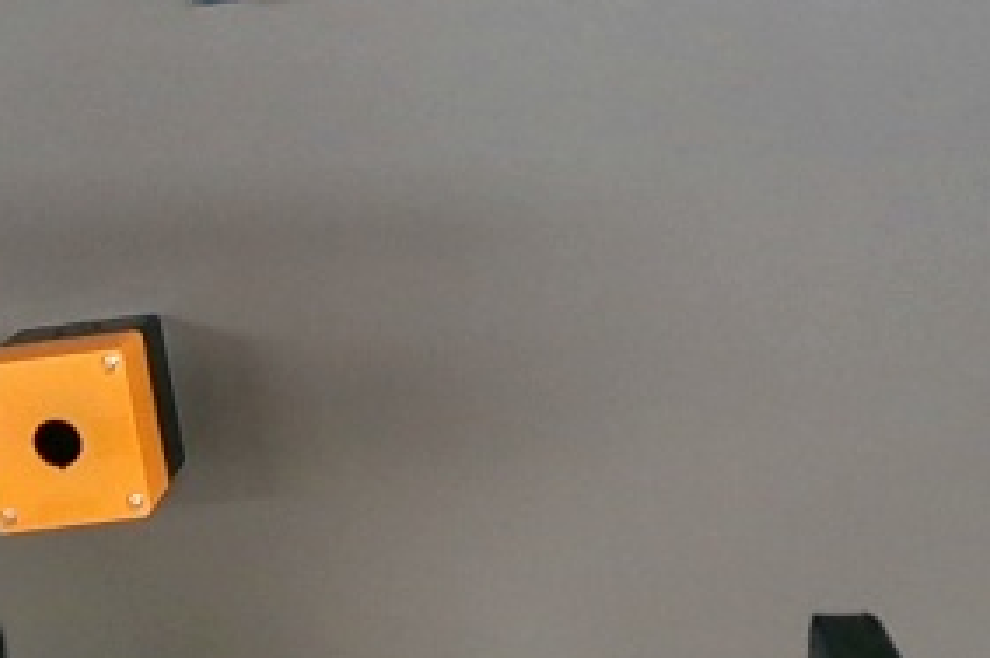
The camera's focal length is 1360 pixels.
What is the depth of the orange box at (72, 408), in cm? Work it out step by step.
Physical size ≈ 8.9 cm
Endpoints: (58, 327), (92, 524)
Size in pixels = sqrt((92 - 58)^2 + (524 - 327)^2) = 200 px
Depth = focal length * physical size / size in pixels = 1360 * 8.9 / 200 = 60.5 cm
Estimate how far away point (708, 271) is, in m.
0.639
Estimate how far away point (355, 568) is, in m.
0.664
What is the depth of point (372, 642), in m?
0.669
